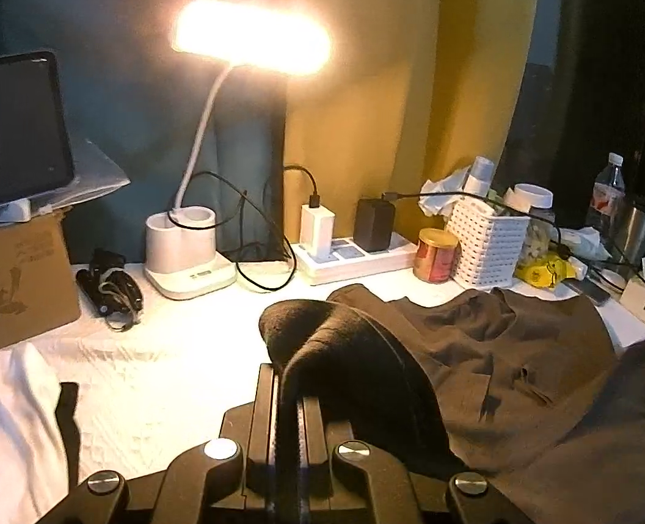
Pixel (380, 198) vs the brown garment located at (564, 396): is the first one farther from the camera?
=> yes
Give an estimate of the distance between the bench located at (168, 364) and pixel (164, 210). (Unit: cm) Round it. Digits only.
=> 21
Distance from camera to pixel (164, 210) minus distance to pixel (145, 322): what is it (cm)? Round it. Digits only.
=> 7
Which is the far one, pixel (148, 507) or the bench located at (168, 364)?
=> bench located at (168, 364)
Depth to pixel (289, 47), please. (Unit: cm) Round it. Digits only.
=> 30
Nearer to camera: pixel (33, 414), or pixel (450, 89)?
=> pixel (33, 414)
How distant is the brown garment located at (564, 396) from pixel (380, 198) (cm)? Round it. Digits only.
=> 35
How far from pixel (145, 322) is pixel (450, 89) (cm)? Round it. Digits only.
=> 50
